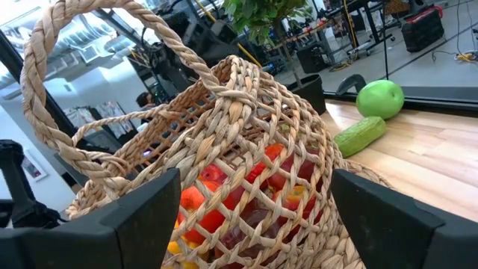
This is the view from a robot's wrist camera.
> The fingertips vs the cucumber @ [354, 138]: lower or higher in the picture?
Lower.
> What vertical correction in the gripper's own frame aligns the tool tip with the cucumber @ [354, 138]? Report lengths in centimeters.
10.2 cm down.
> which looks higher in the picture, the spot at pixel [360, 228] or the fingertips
The fingertips.
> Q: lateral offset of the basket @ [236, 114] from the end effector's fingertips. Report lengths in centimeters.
1.1 cm left.
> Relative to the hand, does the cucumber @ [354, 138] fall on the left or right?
Right.
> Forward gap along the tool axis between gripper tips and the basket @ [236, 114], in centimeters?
7.3 cm.
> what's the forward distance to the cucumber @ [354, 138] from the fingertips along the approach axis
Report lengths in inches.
12.2 in.
